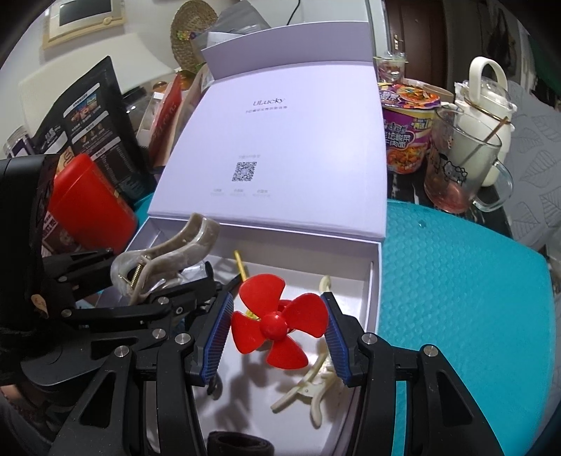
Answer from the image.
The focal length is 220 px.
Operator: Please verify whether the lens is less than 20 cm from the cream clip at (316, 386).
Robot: Yes.
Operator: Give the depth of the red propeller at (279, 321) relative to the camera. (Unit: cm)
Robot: 9.7 cm.
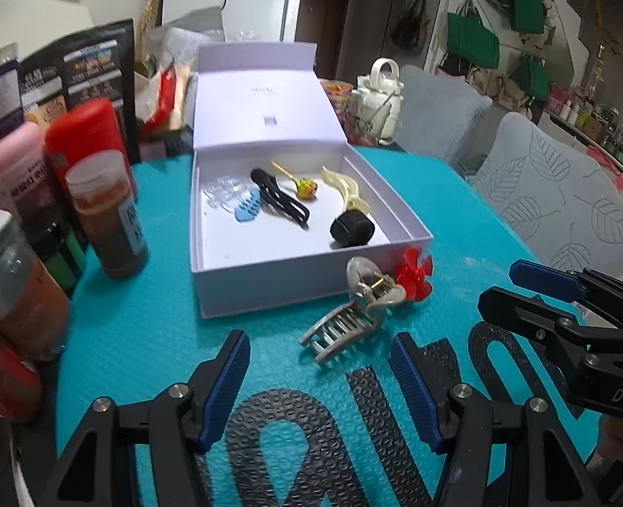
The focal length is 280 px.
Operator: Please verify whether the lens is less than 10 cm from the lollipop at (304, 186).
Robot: No.
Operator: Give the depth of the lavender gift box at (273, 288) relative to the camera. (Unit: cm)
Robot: 22.7 cm.
